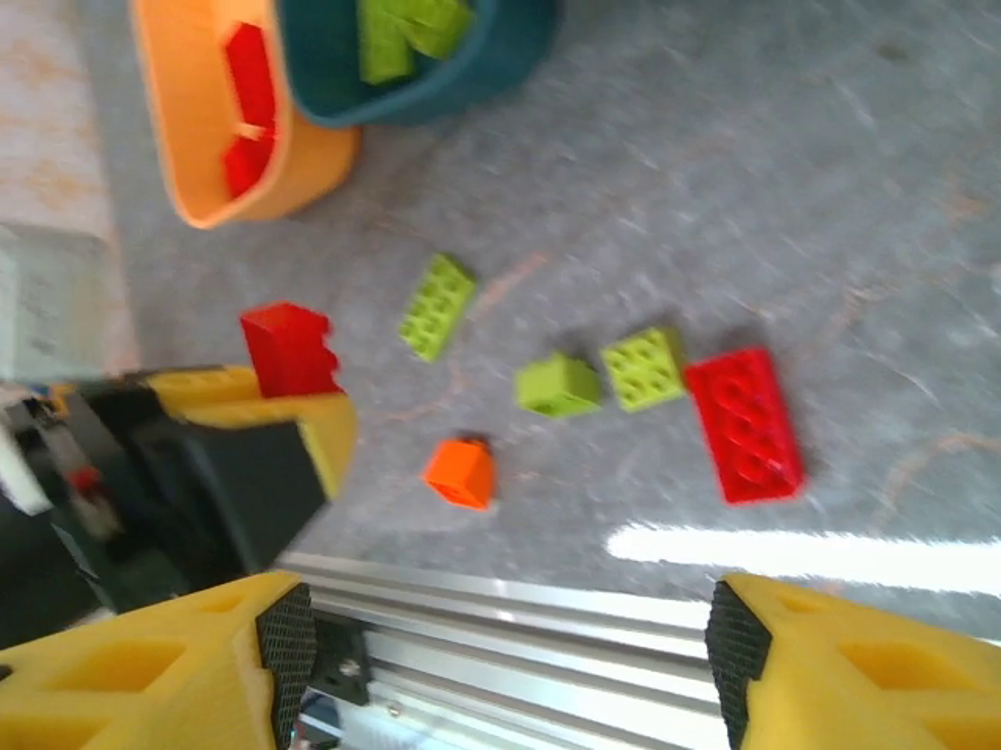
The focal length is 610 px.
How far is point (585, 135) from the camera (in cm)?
31.1
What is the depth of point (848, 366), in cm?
25.1
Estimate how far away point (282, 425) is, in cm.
20.3
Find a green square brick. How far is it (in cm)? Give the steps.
Location: (557, 386)
Edge pixels: (516, 385), (599, 385)
Size in the image = 599 - 516 = 83 px
True size ≈ 4.3 cm
Depth = focal length * true size / size in the image = 610 * 4.3 / 83 = 31.6 cm
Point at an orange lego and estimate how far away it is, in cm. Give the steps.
Location: (460, 469)
Edge pixels: (430, 462), (494, 479)
Size in the image = sqrt((494 - 430)^2 + (479 - 462)^2) = 66 px
True size ≈ 4.0 cm
Depth = focal length * true size / size in the image = 610 * 4.0 / 66 = 37.0 cm
